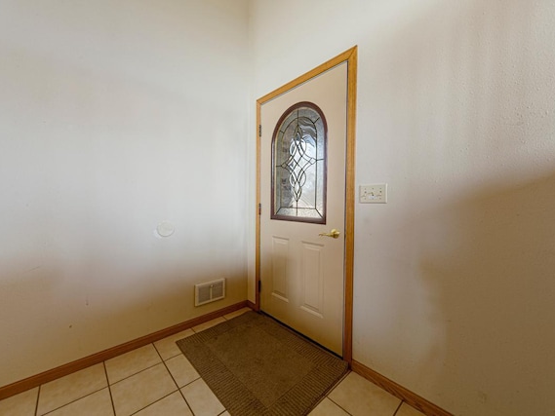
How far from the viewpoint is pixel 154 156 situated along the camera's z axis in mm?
1729

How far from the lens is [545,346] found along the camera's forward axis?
3.08 feet

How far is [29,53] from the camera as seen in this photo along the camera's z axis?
4.22ft

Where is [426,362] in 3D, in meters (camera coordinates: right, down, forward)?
(0.78, 0.81, 1.24)

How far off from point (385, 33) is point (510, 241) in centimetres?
122

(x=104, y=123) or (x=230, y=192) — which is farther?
(x=230, y=192)

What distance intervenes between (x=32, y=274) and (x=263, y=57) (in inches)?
91.7

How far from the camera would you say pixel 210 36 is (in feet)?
6.57

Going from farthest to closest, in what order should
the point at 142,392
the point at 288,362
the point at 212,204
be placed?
1. the point at 212,204
2. the point at 288,362
3. the point at 142,392

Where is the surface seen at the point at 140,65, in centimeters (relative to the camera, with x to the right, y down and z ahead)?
(-98, -102, 165)

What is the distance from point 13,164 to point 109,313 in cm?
107

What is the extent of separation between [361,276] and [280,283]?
781mm

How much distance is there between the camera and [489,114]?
3.39 ft

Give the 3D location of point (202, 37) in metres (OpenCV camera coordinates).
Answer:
(-0.64, -1.44, 1.96)

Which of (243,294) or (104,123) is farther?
(243,294)

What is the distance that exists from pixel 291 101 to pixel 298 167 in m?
0.53

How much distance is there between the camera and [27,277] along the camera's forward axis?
1312 millimetres

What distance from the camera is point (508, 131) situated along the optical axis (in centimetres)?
99

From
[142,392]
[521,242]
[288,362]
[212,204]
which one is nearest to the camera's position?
[521,242]

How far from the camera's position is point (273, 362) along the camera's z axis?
1.57 metres

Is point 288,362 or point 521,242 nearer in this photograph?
point 521,242

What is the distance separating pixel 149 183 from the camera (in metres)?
1.72

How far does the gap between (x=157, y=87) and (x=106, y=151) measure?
0.61 m
